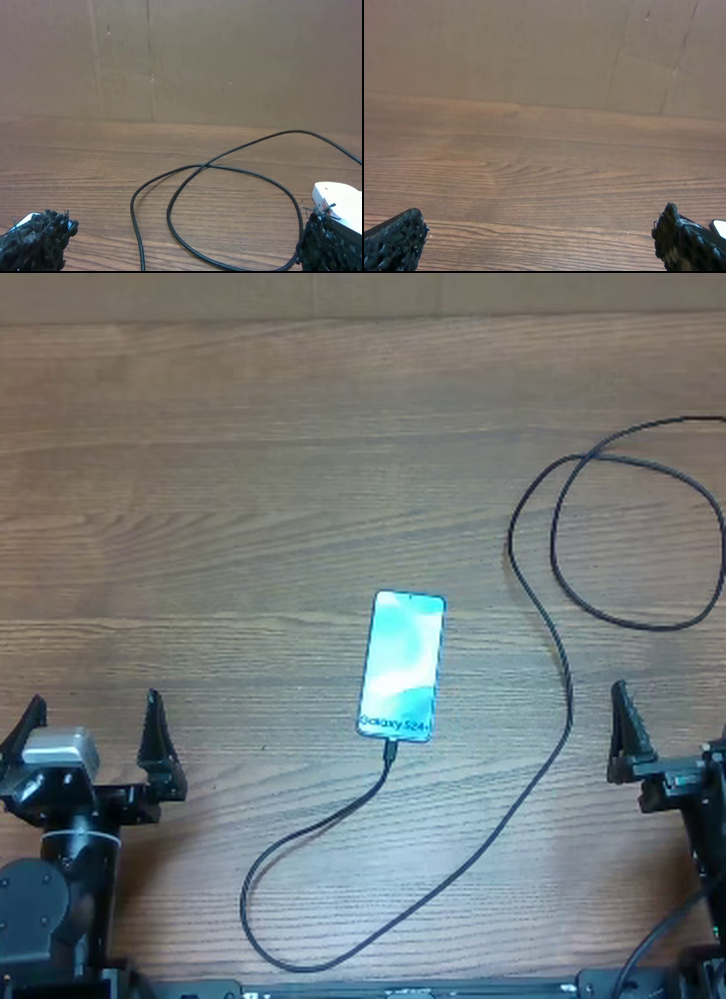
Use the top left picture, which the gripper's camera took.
finger-to-socket at column 347, row 204 gap - 276 mm.
